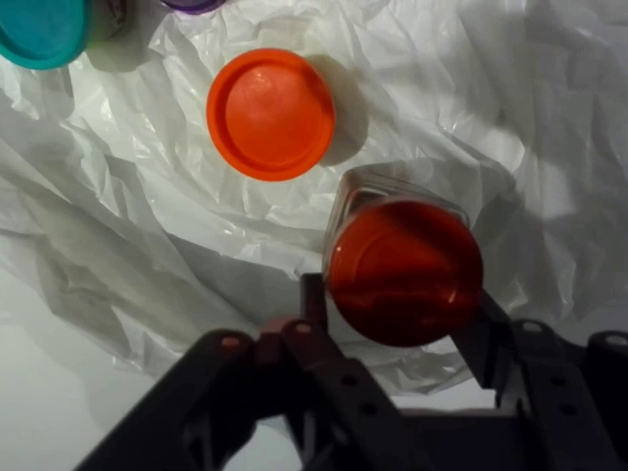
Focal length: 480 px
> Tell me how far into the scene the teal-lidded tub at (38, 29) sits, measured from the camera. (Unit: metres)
0.193 m
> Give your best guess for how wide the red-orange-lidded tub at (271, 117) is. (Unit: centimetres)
5.1 cm
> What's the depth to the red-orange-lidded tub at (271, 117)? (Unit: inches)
7.5 in
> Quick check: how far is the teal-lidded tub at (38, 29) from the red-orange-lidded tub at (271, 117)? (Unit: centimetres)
10.0 cm
